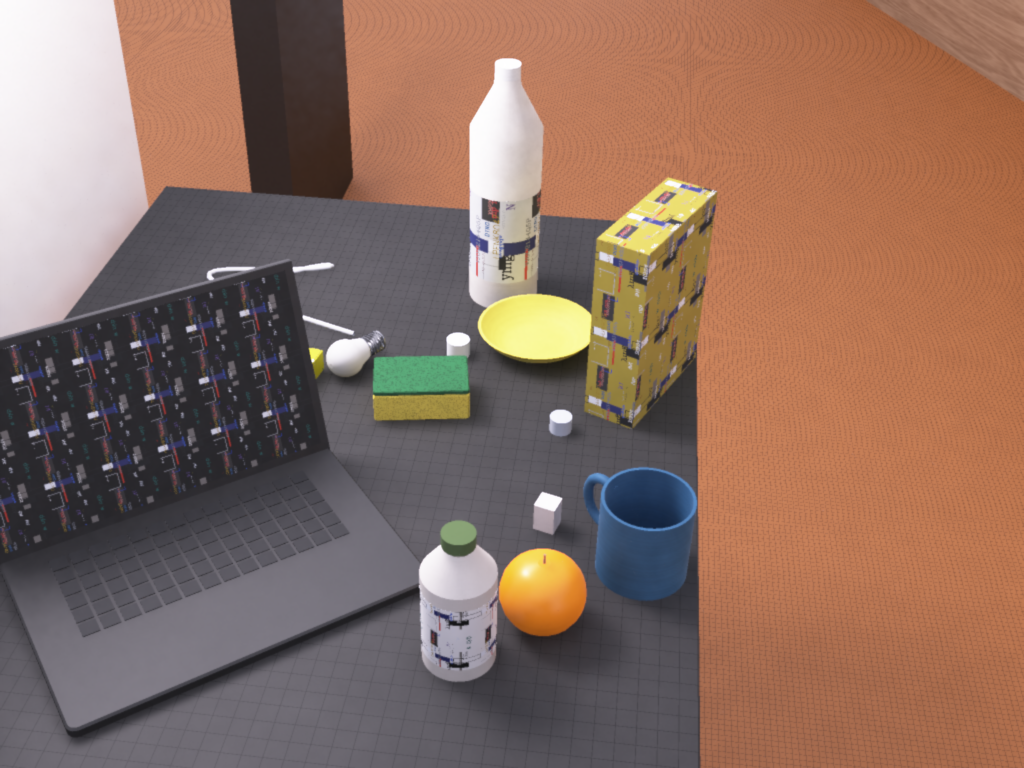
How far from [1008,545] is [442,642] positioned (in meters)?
1.804

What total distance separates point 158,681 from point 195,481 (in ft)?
0.813

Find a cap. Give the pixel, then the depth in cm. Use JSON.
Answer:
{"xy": [560, 423], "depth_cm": 134.5}

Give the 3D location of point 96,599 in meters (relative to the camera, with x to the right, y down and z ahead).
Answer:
(-0.382, 0.198, 1.123)

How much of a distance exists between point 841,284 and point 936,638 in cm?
127.8

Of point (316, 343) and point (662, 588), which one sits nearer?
point (662, 588)

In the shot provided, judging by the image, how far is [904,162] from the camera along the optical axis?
12.937 feet

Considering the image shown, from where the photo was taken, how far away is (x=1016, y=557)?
8.081 ft

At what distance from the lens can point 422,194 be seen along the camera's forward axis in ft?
12.087

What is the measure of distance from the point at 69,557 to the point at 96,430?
124 millimetres

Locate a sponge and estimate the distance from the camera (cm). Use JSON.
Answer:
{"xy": [421, 388], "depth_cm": 135.3}

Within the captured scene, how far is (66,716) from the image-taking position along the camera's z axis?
3.335 feet

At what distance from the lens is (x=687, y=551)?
1.148 meters

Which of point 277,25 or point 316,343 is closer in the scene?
point 316,343

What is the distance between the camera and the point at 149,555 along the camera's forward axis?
3.841ft

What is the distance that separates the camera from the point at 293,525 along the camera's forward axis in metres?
1.210

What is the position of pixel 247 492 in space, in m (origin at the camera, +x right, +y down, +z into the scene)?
(-0.271, 0.111, 1.248)

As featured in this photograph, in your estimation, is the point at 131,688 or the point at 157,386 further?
the point at 157,386

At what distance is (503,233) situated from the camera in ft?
4.916
